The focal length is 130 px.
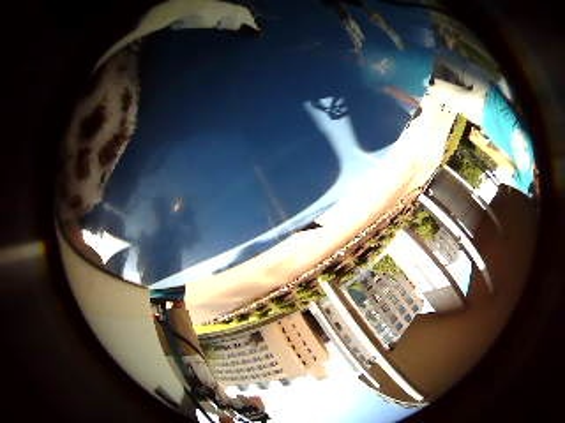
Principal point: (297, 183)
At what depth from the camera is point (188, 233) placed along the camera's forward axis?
105 millimetres

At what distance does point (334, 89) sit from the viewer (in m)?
0.087

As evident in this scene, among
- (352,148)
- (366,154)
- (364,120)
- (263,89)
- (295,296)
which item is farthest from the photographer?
(295,296)

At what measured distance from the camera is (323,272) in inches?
181.27

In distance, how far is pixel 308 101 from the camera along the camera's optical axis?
8.6 cm

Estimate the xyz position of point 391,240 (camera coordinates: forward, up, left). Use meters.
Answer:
(4.592, -1.825, -3.977)

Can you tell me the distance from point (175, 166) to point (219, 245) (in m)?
0.106

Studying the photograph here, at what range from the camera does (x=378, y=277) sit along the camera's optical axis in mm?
4810

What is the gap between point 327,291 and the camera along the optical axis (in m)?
4.038

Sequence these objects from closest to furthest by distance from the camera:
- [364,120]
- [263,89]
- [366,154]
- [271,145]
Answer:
[263,89]
[271,145]
[364,120]
[366,154]

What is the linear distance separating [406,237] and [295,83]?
6.732 meters

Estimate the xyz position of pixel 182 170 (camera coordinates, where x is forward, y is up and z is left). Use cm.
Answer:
(7.3, 1.8, 7.7)

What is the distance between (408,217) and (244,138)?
21.988 feet

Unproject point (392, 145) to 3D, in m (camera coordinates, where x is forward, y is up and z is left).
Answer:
(0.191, 0.090, -0.172)

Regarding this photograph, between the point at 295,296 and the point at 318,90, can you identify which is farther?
the point at 295,296

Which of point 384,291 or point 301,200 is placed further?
point 384,291

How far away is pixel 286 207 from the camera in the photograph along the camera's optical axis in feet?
0.504

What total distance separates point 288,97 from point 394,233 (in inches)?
251.53

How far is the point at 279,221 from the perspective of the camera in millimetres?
165

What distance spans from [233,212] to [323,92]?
0.130 meters

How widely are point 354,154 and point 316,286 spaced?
227.96 inches

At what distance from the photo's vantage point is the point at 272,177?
0.117m
